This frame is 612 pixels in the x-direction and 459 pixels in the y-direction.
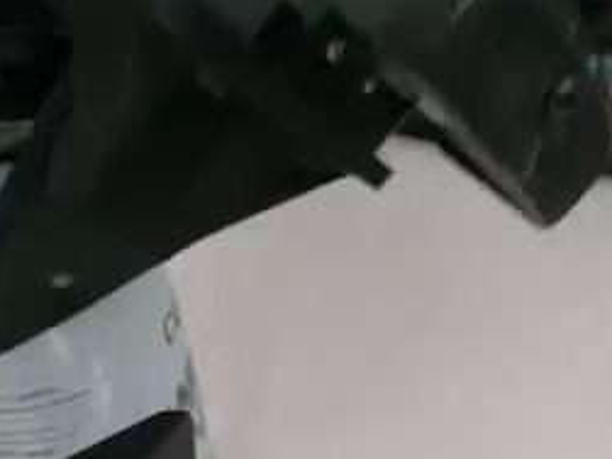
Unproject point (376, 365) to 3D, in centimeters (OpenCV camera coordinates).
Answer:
(3.1, 5.9, 34.0)

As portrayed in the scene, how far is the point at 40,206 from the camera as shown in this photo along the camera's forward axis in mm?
130

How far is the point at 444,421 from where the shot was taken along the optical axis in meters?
0.316

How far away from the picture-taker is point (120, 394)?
168 millimetres

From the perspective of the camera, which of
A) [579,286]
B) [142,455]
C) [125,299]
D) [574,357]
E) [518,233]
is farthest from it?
[518,233]

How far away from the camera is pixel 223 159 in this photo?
0.127 metres

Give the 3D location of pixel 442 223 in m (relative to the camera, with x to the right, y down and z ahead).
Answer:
(0.078, -0.003, 0.441)

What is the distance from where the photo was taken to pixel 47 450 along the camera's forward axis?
16.7cm

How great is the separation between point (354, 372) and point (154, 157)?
0.224 metres

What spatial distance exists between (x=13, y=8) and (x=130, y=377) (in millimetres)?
79

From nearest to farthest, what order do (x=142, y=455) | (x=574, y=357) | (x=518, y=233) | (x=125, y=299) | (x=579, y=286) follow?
(x=142, y=455) → (x=125, y=299) → (x=574, y=357) → (x=579, y=286) → (x=518, y=233)

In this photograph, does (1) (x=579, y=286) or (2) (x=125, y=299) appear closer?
(2) (x=125, y=299)

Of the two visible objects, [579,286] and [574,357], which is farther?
[579,286]

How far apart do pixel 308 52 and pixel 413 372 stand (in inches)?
9.81

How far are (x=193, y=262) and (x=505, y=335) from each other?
15.3 centimetres

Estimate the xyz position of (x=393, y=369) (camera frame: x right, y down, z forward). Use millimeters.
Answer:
(39, 61, 338)

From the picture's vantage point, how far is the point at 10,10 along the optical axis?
0.171 meters

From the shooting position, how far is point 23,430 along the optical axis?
0.534ft

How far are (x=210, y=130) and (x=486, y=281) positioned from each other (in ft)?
0.986

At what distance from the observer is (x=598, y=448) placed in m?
0.312

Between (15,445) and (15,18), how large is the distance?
8.7 cm

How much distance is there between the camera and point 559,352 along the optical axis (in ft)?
1.184
